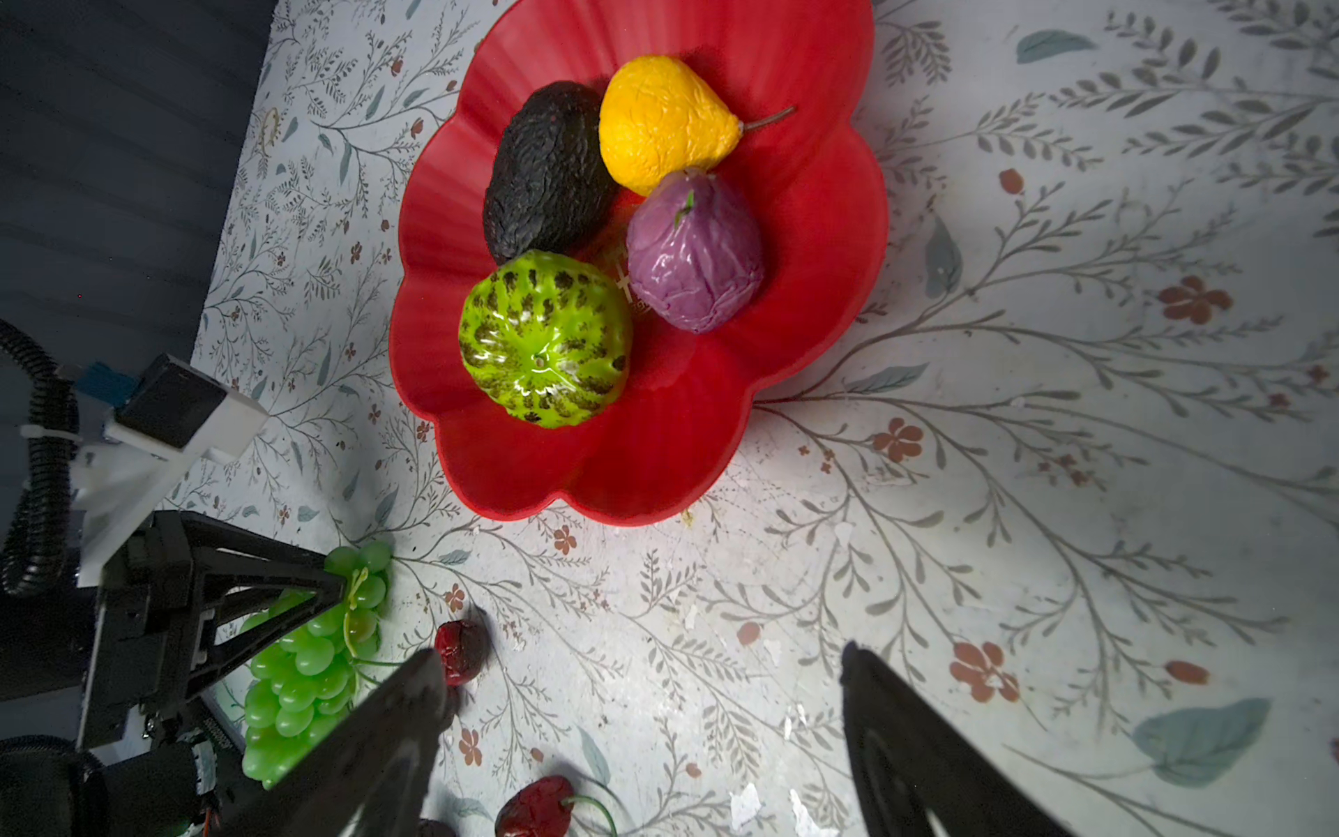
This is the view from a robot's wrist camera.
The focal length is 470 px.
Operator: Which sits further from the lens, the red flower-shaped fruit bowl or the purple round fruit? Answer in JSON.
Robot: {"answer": "red flower-shaped fruit bowl"}
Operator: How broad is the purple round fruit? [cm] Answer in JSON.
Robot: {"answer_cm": 5.4}
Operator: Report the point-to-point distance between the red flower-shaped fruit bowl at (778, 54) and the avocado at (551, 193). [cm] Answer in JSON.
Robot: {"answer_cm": 11.0}
